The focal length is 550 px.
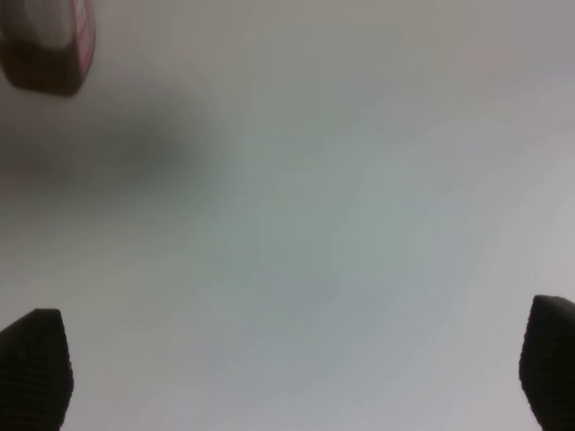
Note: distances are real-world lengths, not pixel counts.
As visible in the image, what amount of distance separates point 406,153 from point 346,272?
89mm

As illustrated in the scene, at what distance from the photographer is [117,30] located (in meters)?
0.302

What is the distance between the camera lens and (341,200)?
32.3 cm

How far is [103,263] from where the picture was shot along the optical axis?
272 millimetres

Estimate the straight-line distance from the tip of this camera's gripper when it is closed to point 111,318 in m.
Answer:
0.173

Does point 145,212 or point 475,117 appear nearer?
point 145,212

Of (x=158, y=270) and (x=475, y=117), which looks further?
(x=475, y=117)

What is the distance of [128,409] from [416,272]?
6.95 inches

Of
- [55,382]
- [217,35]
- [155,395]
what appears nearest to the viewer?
[55,382]

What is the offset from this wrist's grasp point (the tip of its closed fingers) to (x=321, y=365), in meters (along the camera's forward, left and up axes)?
(0.177, -0.015, -0.051)

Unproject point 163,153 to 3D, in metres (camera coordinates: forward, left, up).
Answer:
(0.296, 0.068, 0.033)

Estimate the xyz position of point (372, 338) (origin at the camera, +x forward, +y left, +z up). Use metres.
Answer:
(0.310, -0.047, -0.070)

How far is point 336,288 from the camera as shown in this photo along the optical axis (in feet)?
1.016

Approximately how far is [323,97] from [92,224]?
0.506 ft

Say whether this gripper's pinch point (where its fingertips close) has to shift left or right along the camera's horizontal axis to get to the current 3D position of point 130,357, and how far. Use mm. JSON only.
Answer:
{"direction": "left", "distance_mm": 79}

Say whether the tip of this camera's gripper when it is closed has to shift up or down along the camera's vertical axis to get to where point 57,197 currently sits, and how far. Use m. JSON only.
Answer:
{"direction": "up", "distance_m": 0.039}

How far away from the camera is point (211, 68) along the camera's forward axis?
31.6 centimetres

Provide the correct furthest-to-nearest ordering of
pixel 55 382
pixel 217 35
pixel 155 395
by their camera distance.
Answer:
pixel 217 35, pixel 155 395, pixel 55 382

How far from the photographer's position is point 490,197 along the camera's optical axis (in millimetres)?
360

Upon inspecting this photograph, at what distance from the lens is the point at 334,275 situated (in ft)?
1.020

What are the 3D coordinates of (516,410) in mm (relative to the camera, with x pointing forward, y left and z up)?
(331, -136, -117)

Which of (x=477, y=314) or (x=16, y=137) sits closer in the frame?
(x=16, y=137)

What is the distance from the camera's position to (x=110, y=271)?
0.272 m

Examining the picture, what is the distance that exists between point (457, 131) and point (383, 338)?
14.7 cm

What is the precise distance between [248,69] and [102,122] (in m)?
0.089

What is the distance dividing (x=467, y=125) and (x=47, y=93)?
257 millimetres

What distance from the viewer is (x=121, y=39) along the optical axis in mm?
301
